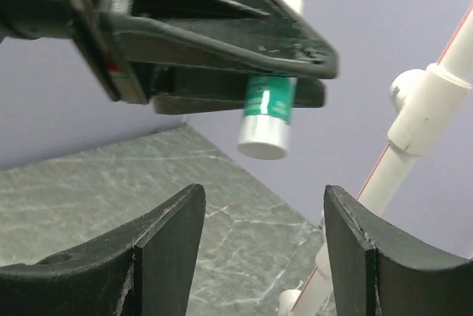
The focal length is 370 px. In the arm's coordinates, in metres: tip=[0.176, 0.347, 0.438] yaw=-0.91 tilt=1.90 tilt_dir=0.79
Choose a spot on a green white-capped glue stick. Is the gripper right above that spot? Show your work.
Green white-capped glue stick: at (267, 109)
Spot straight below the gripper: (264, 192)
Error right in the image ≈ -0.009 m
Error up in the image ≈ 0.007 m
Image right, in the arm's axes = (cos(yaw), sin(yaw)) = (cos(-0.91), sin(-0.91)) = (0.614, -0.790)
Image up, in the arm's axes = (-sin(yaw), cos(yaw)) = (0.790, 0.614)
Move = error right * image right + error up * image up = -0.009 * (0.614, -0.790) + 0.007 * (0.790, 0.614) = (0.000, 0.011) m
Goal = tip + move = (0.176, 0.347) + (0.000, 0.011) = (0.176, 0.358) m
Length of the move = sqrt(0.000^2 + 0.011^2) = 0.011 m
Lined up (within 0.02 m)? 0.011 < 0.02, so yes
